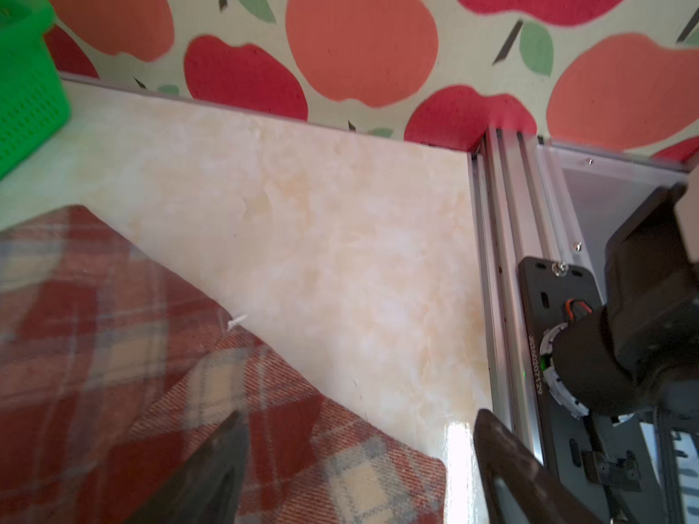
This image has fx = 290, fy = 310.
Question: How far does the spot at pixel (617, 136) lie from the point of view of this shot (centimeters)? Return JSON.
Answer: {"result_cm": 38.3}

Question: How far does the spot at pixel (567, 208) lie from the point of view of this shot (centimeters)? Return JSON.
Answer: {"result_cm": 32.9}

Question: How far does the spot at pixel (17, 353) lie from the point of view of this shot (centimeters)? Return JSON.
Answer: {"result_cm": 20.5}

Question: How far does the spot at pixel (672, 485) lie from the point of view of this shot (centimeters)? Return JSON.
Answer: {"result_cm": 16.9}

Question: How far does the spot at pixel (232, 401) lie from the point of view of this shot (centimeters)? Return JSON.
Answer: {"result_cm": 20.5}

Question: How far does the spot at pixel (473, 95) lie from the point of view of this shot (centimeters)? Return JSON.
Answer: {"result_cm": 37.7}

